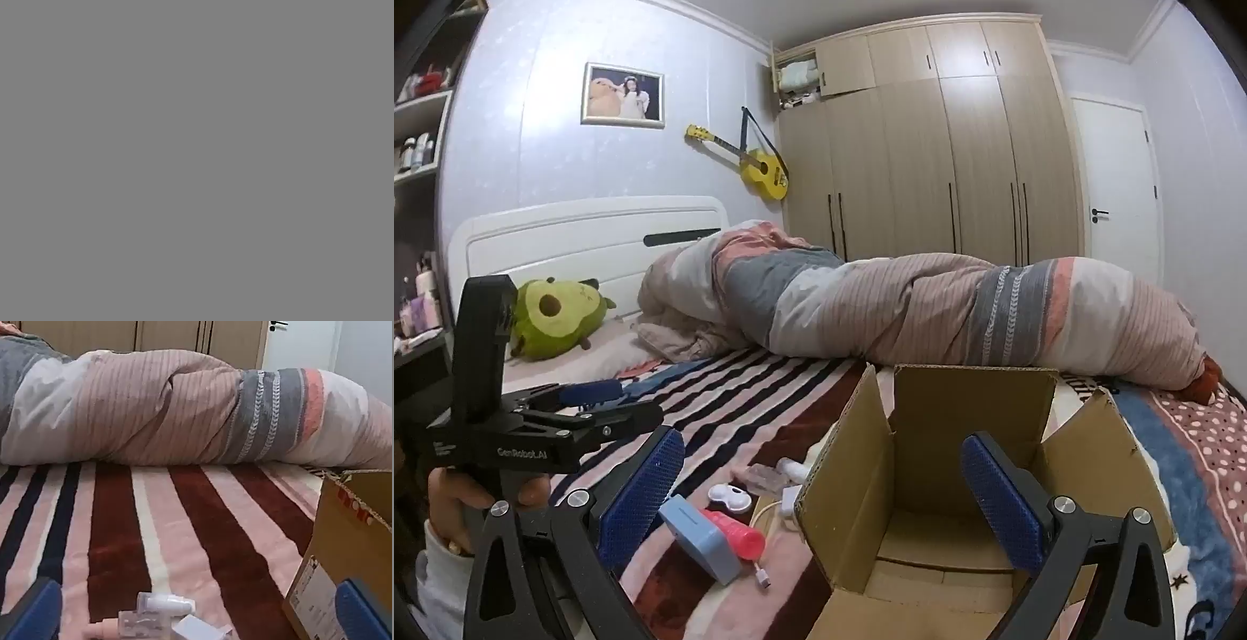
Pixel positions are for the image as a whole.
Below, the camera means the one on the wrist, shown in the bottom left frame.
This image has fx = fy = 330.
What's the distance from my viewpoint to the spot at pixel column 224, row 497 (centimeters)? About 59.4cm
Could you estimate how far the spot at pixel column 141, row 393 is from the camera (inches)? About 23.5in
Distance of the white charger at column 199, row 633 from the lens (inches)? About 11.4in
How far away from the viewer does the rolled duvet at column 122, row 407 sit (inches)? About 23.1in
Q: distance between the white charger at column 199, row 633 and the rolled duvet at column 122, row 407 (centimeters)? About 43.3cm
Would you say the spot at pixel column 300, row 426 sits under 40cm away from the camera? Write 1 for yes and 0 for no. 0
